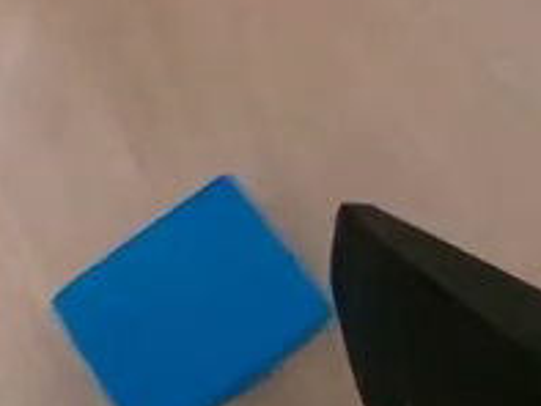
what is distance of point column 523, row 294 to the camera approx. 3.5 inches
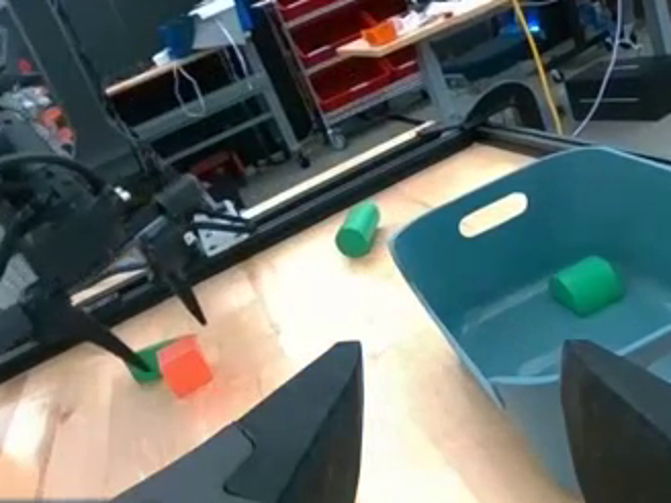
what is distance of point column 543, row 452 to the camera approx. 10.4 inches
